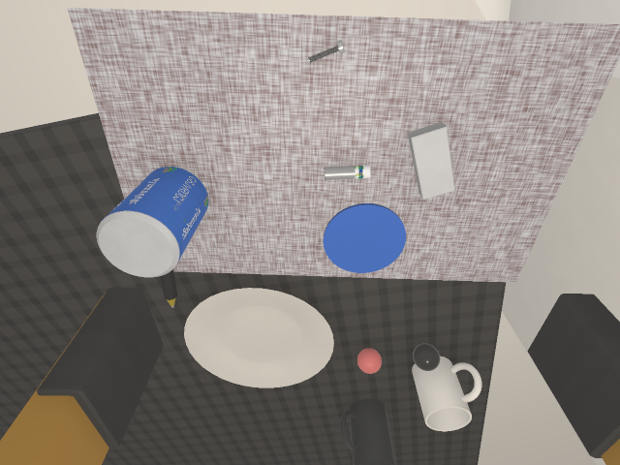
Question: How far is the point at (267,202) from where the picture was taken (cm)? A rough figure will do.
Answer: I'd say 41 centimetres.

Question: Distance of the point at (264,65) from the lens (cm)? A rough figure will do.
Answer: The point at (264,65) sits about 33 centimetres away.

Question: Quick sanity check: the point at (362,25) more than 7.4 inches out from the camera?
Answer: Yes.

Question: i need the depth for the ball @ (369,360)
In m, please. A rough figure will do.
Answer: That's 0.52 metres.

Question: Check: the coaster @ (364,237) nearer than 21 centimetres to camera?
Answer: No.

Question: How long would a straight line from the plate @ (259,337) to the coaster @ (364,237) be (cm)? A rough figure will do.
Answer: About 24 centimetres, straight-line.

